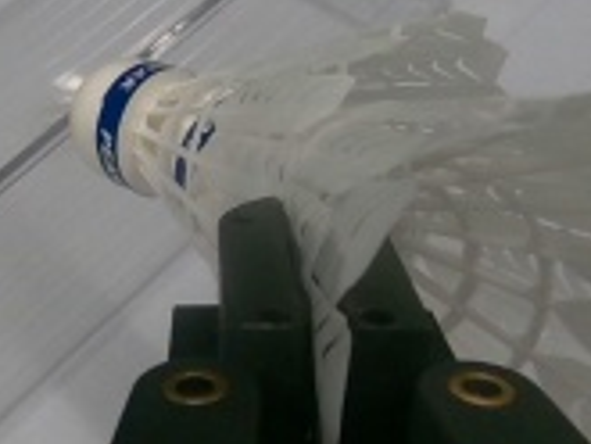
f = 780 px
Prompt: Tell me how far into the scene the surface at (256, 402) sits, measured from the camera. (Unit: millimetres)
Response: 70

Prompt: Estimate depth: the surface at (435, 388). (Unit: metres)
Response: 0.073

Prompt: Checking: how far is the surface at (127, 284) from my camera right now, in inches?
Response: 9.3

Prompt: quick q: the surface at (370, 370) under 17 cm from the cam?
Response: yes

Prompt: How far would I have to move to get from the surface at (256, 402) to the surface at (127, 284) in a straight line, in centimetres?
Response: 17.2

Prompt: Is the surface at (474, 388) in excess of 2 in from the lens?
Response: yes

